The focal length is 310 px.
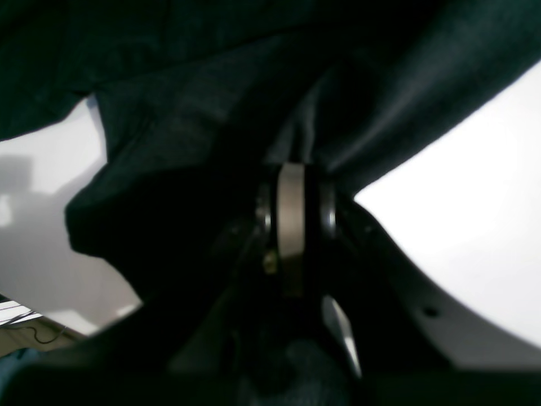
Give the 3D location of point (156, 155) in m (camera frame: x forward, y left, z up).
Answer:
(0.189, 0.065, 0.027)

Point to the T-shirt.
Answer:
(215, 113)

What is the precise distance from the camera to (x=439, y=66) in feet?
0.548

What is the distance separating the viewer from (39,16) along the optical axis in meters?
0.212

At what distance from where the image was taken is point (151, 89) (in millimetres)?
188

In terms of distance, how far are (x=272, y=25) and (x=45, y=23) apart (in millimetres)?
149

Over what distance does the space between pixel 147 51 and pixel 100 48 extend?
0.106ft

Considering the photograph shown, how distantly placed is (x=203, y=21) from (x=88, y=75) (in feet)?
0.254

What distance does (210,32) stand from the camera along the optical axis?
0.601ft

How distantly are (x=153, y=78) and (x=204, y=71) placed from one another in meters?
0.032

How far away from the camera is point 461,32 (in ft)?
0.525

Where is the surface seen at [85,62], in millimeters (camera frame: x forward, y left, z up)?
(202, 111, 86)

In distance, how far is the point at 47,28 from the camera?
0.211 meters

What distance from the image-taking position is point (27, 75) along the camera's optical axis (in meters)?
0.218

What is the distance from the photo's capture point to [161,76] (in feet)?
0.613
